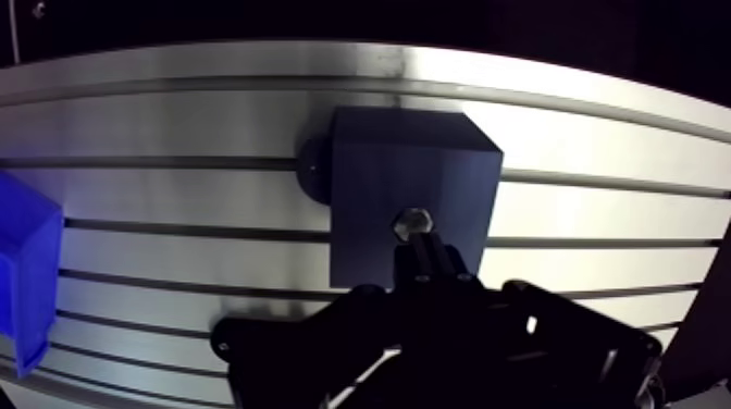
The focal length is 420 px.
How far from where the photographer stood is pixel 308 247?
0.28 meters

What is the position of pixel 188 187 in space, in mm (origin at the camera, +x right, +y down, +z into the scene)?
(-104, -14, 256)

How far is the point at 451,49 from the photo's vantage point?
217mm

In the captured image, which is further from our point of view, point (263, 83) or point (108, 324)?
point (108, 324)

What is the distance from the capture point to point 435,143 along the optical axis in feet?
0.58

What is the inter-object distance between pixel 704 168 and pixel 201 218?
0.39 m

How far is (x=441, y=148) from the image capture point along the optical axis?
0.17 meters

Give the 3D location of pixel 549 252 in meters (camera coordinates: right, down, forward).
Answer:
(0.146, 0.032, 0.279)

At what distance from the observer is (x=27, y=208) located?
0.24 metres

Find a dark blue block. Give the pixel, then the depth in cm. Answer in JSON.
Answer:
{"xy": [376, 180], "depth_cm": 17.7}

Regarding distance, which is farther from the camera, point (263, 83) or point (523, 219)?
point (523, 219)

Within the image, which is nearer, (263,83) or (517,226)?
(263,83)

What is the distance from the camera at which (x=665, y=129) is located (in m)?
0.23

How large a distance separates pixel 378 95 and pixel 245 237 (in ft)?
0.42

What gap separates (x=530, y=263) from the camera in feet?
0.93

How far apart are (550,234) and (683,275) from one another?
17.6cm

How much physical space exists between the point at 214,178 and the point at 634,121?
0.940 ft

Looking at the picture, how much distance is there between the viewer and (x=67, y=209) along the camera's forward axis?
263 millimetres
